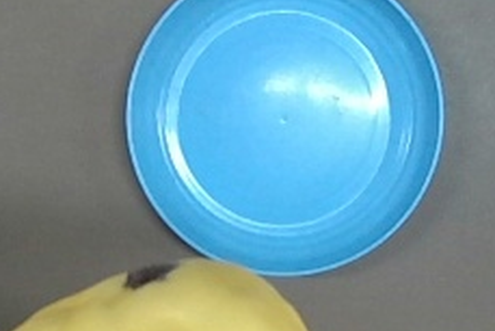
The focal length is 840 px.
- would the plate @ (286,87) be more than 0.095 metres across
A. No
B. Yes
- B
